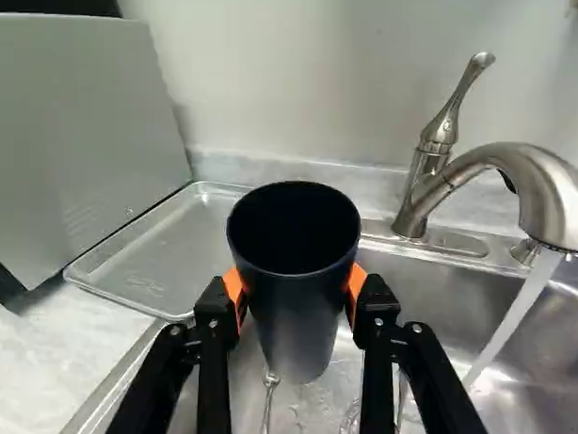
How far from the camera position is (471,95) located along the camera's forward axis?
0.358 metres

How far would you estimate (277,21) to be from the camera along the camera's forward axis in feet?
1.268

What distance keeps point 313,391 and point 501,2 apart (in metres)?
0.659

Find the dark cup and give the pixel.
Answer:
(301, 306)

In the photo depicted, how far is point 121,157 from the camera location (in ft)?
1.258

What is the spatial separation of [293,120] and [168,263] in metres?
0.354

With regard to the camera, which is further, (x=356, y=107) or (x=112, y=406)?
(x=356, y=107)

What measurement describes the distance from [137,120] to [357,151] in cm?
40.6

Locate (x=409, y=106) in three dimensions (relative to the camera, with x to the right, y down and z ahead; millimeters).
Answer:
(211, -191, 393)

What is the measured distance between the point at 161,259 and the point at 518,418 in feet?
2.099

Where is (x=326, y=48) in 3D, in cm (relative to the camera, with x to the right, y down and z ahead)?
(6.3, -28.2, 38.6)

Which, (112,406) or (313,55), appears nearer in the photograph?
(112,406)

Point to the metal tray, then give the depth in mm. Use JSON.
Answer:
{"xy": [164, 249], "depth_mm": 396}

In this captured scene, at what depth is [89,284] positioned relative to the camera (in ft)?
1.045

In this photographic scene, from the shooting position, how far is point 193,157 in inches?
22.04

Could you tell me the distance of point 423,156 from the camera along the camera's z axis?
1.047 feet

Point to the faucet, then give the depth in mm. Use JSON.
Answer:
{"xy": [548, 192], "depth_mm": 149}

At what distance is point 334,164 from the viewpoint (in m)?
0.465

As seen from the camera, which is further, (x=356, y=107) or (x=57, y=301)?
(x=356, y=107)

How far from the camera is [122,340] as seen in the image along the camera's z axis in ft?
0.865
